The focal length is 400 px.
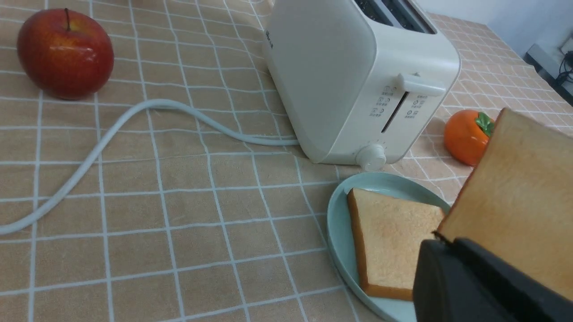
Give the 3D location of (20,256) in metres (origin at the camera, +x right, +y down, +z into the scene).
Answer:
(-0.181, 0.061, 0.272)

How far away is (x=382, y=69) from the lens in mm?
361

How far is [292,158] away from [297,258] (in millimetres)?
121

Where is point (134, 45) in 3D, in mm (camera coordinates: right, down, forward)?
(-177, -138, 466)

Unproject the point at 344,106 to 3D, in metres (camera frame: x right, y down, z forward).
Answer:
(0.052, -0.057, 0.384)

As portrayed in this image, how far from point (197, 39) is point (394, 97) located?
27.9 cm

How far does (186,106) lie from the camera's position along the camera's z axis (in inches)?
16.61

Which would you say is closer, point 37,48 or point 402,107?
point 37,48

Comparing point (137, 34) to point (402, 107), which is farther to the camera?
point (137, 34)

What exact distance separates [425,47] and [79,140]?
0.327m

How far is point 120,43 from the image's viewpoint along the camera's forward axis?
0.459 meters

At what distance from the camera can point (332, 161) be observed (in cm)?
44.0

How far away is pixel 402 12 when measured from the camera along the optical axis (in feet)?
1.420

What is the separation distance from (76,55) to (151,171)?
0.118 metres

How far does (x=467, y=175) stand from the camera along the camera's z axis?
56.2 centimetres

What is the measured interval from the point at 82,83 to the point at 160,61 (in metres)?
0.119

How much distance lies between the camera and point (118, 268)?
29.6 cm

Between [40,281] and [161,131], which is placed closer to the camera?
[40,281]

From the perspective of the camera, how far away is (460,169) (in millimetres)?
559

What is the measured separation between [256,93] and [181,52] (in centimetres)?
10.4

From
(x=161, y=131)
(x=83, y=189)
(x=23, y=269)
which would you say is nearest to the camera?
(x=23, y=269)

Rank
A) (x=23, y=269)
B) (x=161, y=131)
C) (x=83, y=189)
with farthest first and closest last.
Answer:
(x=161, y=131) → (x=83, y=189) → (x=23, y=269)

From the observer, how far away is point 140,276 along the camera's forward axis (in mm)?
300
